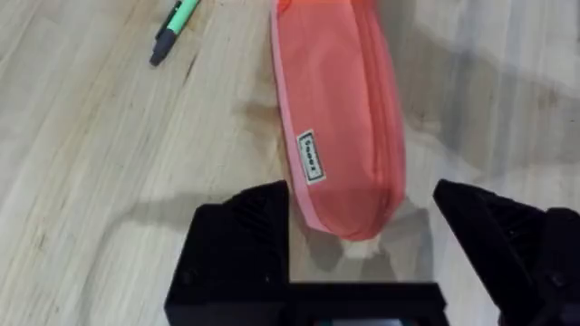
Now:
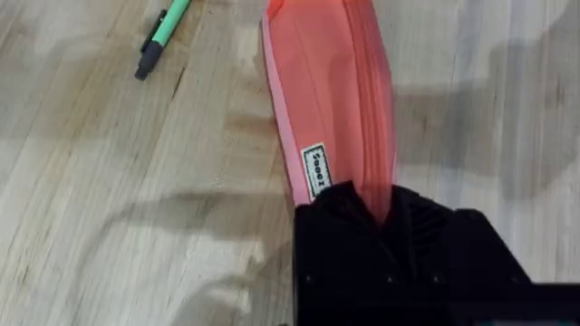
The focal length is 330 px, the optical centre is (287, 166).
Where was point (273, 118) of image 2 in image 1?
[277, 104]
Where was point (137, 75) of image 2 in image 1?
[151, 60]
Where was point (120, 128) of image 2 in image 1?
[133, 109]
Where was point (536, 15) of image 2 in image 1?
[534, 20]
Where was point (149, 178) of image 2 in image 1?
[159, 157]
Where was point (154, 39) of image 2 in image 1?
[169, 27]
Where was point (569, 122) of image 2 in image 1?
[561, 123]
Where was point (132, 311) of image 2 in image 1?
[139, 279]
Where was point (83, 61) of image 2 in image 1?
[102, 45]
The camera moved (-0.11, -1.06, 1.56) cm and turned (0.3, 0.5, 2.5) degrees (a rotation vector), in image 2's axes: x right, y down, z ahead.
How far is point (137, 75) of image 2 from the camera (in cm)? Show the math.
Same point in image 1: (151, 60)
Lens distortion: small
Without the rotation = (151, 60) rotated by (-0.3, -0.5, -2.5) degrees = (143, 68)
Shift in y = 68 − 75 = -7 px, too small to triangulate
Depth ≈ 26.1 cm
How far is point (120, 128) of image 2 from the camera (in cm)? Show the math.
Same point in image 1: (133, 109)
Lens distortion: small
Without the rotation = (133, 109) rotated by (-0.3, -0.5, -2.5) degrees = (127, 117)
Shift in y = 117 − 128 = -11 px
Pixels from centre = 117 − 166 = -49 px
Depth = (focal length × move down − pixels from centre × move ahead) / shift = (330 × (-1.06) − (-49) × 1.56) / (-11) = (-349.8 − (-76.44)) / (-11) = -273.36 / (-11) = 24.9 cm
